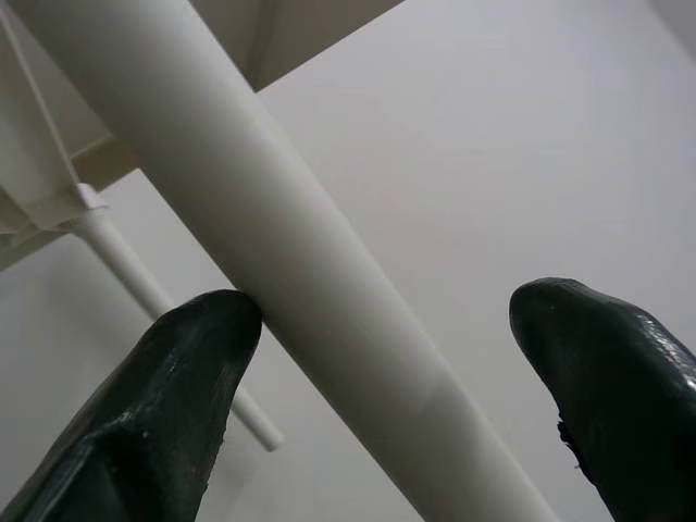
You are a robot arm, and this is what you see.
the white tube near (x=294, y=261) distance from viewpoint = 8.6 centimeters
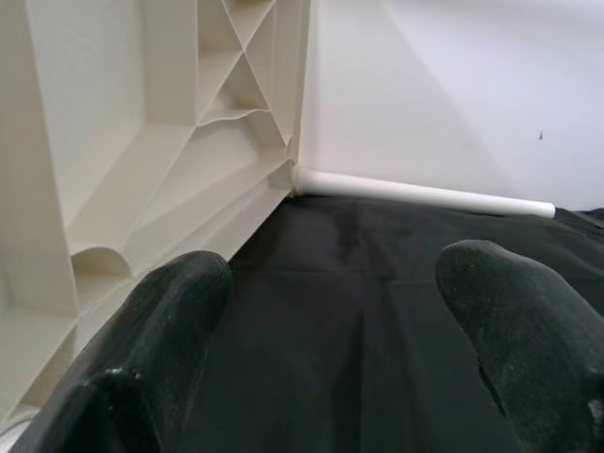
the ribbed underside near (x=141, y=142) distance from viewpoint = 21.1 centimeters
